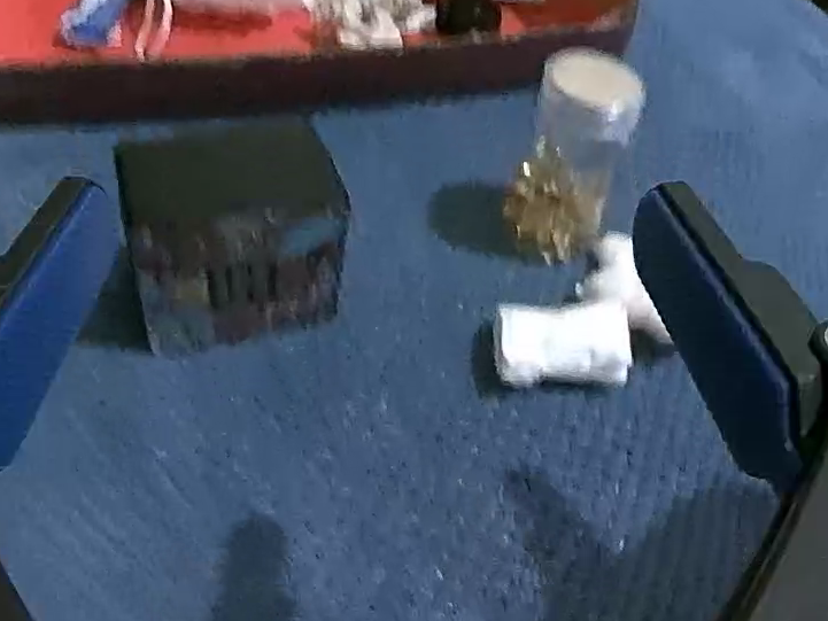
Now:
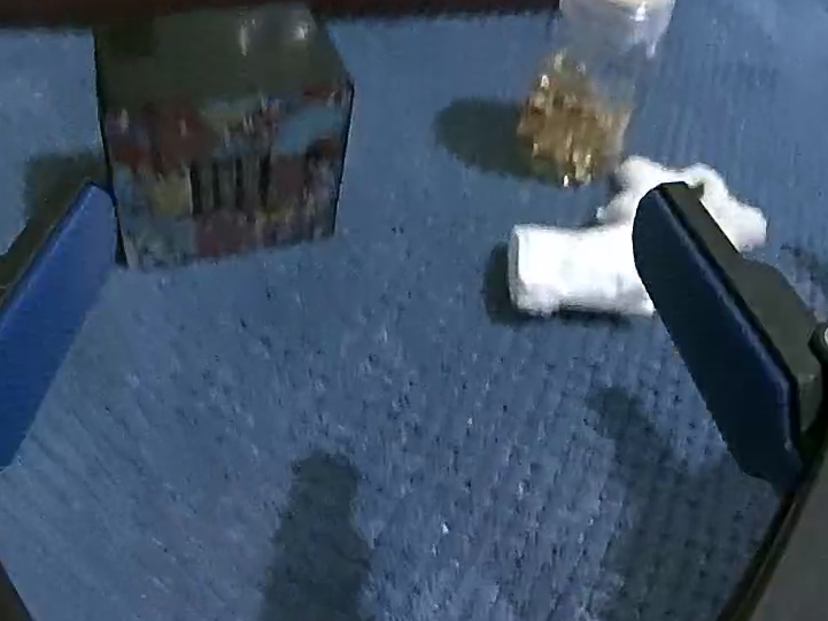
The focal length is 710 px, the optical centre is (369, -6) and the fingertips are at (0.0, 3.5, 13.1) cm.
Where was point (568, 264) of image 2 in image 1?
[548, 342]
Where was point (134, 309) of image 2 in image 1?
[160, 391]
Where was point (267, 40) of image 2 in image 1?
[270, 160]
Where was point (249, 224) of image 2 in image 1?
[260, 313]
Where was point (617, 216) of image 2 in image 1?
[594, 293]
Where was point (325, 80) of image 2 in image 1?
[324, 194]
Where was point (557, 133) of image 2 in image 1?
[538, 217]
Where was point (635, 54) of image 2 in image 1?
[609, 146]
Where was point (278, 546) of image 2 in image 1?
[294, 594]
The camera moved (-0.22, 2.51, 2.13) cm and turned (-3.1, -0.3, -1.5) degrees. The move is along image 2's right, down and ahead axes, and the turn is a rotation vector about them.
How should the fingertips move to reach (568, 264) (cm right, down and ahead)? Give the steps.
Same point in image 1: (548, 342)
Lens distortion: too large to triangulate
Estimated depth ~ 20.1 cm
Right of the camera ~ 6.1 cm
Down from the camera ~ 8.3 cm
Offset = (right, down, depth) - fingertips = (6.1, 8.3, 20.1) - (0.0, 3.5, 13.1) = (6.1, 4.8, 7.0) cm
Between the fingers? no
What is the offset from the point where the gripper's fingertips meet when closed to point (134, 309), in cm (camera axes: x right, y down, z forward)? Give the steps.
Same point in image 1: (160, 391)
Lens distortion: too large to triangulate
Estimated depth ~ 18.3 cm
Right of the camera ~ -6.8 cm
Down from the camera ~ 9.1 cm
Offset = (right, down, depth) - fingertips = (-6.8, 9.1, 18.3) - (0.0, 3.5, 13.1) = (-6.8, 5.6, 5.2) cm
Between the fingers? no
